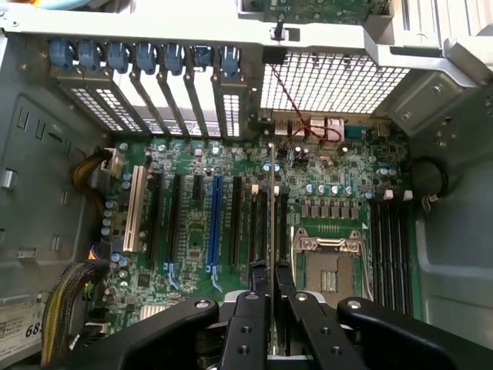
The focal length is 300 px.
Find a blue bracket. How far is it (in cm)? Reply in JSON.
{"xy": [117, 50], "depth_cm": 21.0}
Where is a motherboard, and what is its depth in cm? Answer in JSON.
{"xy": [187, 223], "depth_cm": 31.0}
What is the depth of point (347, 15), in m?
0.346
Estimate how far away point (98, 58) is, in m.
0.218
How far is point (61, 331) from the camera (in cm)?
21.4
